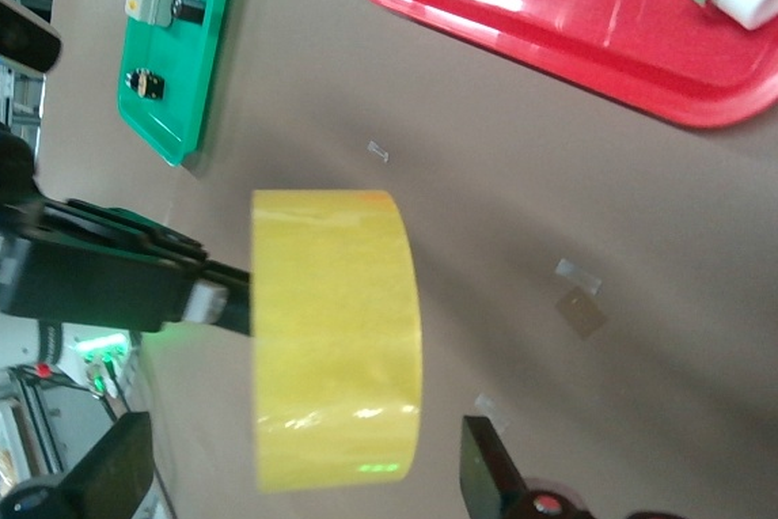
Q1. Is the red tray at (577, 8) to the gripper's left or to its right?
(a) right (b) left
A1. a

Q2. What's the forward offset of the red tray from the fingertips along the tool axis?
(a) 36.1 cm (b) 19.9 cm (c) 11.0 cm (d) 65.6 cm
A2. b

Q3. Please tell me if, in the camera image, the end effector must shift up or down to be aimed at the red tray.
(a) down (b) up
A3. b

